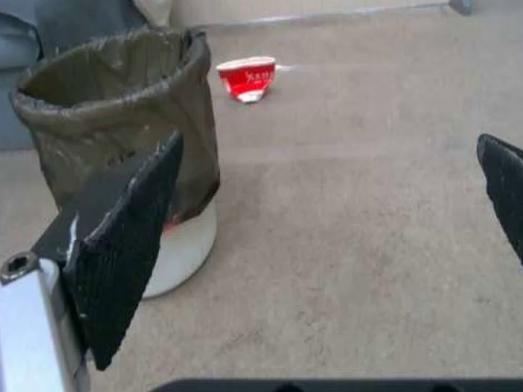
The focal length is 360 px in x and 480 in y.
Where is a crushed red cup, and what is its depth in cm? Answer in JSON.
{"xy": [247, 77], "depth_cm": 95.2}
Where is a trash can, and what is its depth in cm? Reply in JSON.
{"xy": [97, 105], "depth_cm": 37.7}
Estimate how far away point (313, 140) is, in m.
0.80
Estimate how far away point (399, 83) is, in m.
0.96
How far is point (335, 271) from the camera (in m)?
0.52
